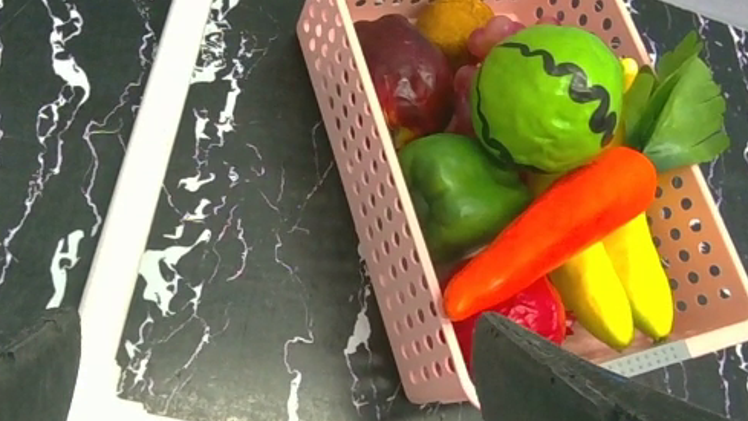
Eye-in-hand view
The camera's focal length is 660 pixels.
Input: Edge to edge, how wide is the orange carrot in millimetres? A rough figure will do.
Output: Roughly 34 mm.
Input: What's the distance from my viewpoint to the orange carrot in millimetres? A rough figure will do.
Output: I'd say 364 mm.
